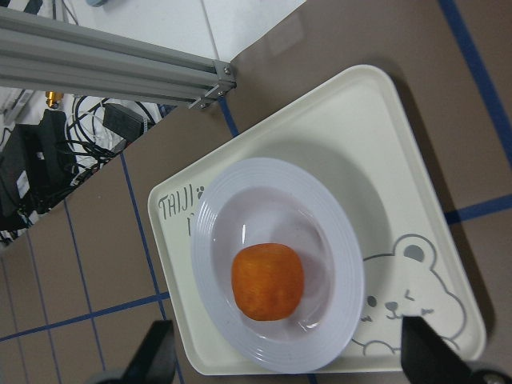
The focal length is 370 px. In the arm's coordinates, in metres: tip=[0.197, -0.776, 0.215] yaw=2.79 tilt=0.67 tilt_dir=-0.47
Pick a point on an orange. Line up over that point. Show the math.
Orange: pixel (267, 272)
Spot straight below the gripper: (416, 254)
Gap right in the picture ≈ -0.114 m
Gap up in the picture ≈ -0.018 m
Picture right, in the arm's axes = (cos(yaw), sin(yaw)) = (cos(2.79), sin(2.79)) = (-0.939, 0.344)
Picture up, in the arm's axes = (-sin(yaw), cos(yaw)) = (-0.344, -0.939)
Move = gap right × picture right + gap up × picture up = -0.114 × (-0.939, 0.344) + (-0.018) × (-0.344, -0.939) = (0.113, -0.022) m
New position = tip + move = (0.197, -0.776) + (0.113, -0.022) = (0.310, -0.798) m
Length of the move = √(0.113² + (-0.022)²) = 0.115 m
Lined up already (within 0.02 m)? 0.115 ≥ 0.02, so no
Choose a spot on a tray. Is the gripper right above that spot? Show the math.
Tray: pixel (346, 132)
Spot straight below the gripper: (416, 254)
Gap right in the picture ≈ -0.061 m
Gap up in the picture ≈ 0.110 m
Picture right, in the arm's axes = (cos(yaw), sin(yaw)) = (cos(2.79), sin(2.79)) = (-0.939, 0.344)
Picture up, in the arm's axes = (-sin(yaw), cos(yaw)) = (-0.344, -0.939)
Move = gap right × picture right + gap up × picture up = -0.061 × (-0.939, 0.344) + 0.110 × (-0.344, -0.939) = (0.019, -0.124) m
New position = tip + move = (0.197, -0.776) + (0.019, -0.124) = (0.216, -0.900) m
Length of the move = √(0.019² + (-0.124)²) = 0.125 m
Lined up (within 0.02 m)? 0.125 ≥ 0.02, so no
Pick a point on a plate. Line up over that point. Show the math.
Plate: pixel (264, 199)
Spot straight below the gripper: (416, 254)
Gap right in the picture ≈ -0.161 m
Gap up in the picture ≈ 0.045 m
Picture right, in the arm's axes = (cos(yaw), sin(yaw)) = (cos(2.79), sin(2.79)) = (-0.939, 0.344)
Picture up, in the arm's axes = (-sin(yaw), cos(yaw)) = (-0.344, -0.939)
Move = gap right × picture right + gap up × picture up = -0.161 × (-0.939, 0.344) + 0.045 × (-0.344, -0.939) = (0.136, -0.098) m
New position = tip + move = (0.197, -0.776) + (0.136, -0.098) = (0.333, -0.874) m
Length of the move = √(0.136² + (-0.098)²) = 0.168 m
Lined up already (within 0.02 m)? 0.168 ≥ 0.02, so no
